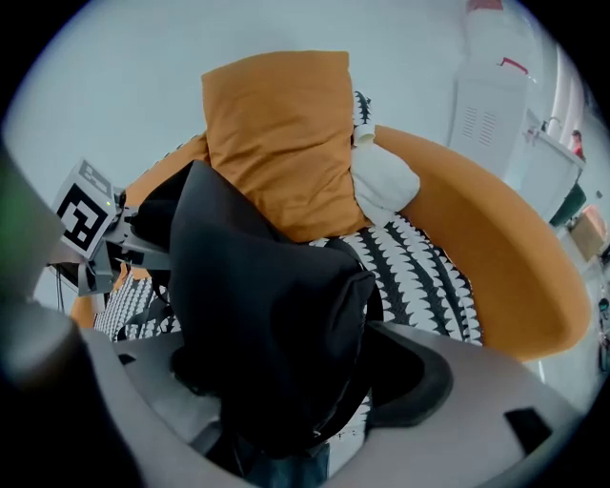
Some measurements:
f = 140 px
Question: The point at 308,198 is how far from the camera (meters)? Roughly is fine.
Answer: Maybe 0.26 meters.

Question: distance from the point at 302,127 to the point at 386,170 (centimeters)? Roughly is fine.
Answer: Roughly 18 centimeters.

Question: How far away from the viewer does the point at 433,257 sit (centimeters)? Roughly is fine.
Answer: I'd say 19 centimeters.

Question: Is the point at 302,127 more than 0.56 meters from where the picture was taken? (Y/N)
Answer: N

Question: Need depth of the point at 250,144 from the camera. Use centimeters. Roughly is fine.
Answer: 23 centimeters from the camera.

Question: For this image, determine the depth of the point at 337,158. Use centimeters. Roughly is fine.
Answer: Looks like 26 centimeters.

